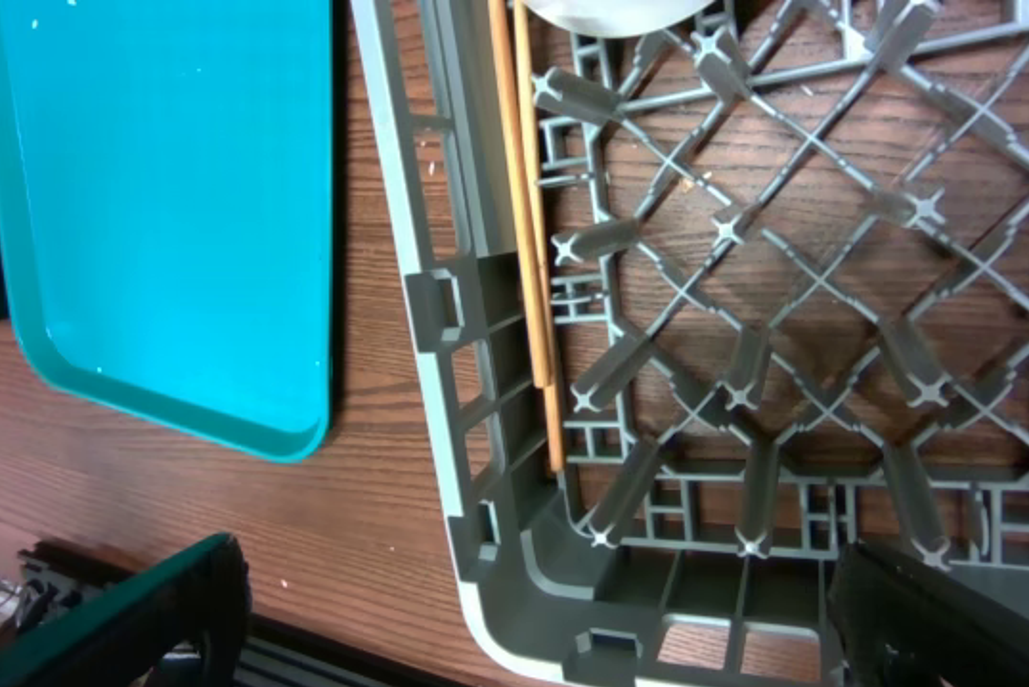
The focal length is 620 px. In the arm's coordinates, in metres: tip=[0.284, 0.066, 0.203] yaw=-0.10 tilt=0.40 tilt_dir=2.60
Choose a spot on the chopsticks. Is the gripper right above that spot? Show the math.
Chopsticks: pixel (528, 249)
Where the gripper would land: (707, 311)
Gap right in the picture ≈ -0.080 m
Gap up in the picture ≈ 0.025 m
Picture right, in the arm's axes = (cos(yaw), sin(yaw)) = (cos(-0.10), sin(-0.10)) = (0.995, -0.100)
Picture up, in the arm's axes = (-sin(yaw), cos(yaw)) = (0.100, 0.995)
Move = gap right * picture right + gap up * picture up = -0.080 * (0.995, -0.100) + 0.025 * (0.100, 0.995) = (-0.077, 0.033) m
Goal = tip + move = (0.284, 0.066) + (-0.077, 0.033) = (0.207, 0.099) m
Length of the move = sqrt((-0.077)^2 + 0.033^2) = 0.084 m
Lined up (within 0.02 m)? 0.084 >= 0.02, so no
